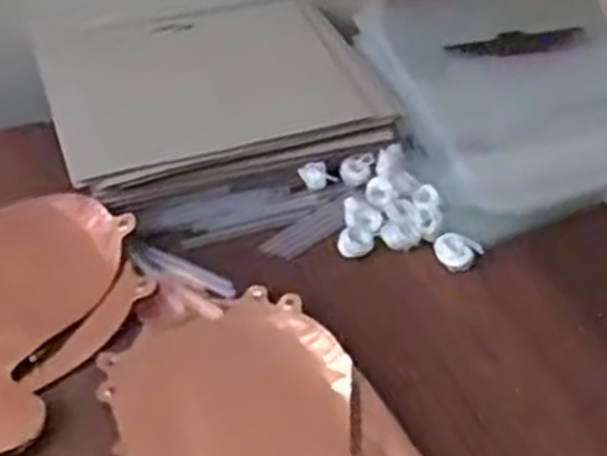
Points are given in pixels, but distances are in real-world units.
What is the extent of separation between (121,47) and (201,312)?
23.9 centimetres

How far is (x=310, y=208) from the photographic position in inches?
22.49

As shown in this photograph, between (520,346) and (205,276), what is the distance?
0.188 meters

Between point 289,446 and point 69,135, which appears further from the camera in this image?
point 69,135

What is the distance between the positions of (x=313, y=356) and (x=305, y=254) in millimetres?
88

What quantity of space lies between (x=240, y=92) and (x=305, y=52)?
62 mm

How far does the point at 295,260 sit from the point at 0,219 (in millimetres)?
178

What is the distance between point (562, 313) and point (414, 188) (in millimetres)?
128

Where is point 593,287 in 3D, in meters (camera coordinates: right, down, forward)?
(0.176, 0.036, 0.515)

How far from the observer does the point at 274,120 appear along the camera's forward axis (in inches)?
23.76

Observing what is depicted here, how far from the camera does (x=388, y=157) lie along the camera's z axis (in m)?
0.584

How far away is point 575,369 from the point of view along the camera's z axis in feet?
1.553

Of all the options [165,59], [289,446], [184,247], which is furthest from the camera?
[165,59]

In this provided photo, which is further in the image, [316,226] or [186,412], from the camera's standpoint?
[316,226]

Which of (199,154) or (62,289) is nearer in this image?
(62,289)

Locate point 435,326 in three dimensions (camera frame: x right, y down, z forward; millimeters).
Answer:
(77, 58, 505)

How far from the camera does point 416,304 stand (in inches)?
20.28

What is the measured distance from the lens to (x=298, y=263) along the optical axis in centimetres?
53.7

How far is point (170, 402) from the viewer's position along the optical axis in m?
0.461

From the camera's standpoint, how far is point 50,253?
53.8 centimetres

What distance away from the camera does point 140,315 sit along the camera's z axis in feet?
1.675

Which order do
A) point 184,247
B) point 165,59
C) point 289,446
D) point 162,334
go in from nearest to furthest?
point 289,446 → point 162,334 → point 184,247 → point 165,59

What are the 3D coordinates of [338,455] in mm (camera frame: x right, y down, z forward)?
(17, 111, 427)
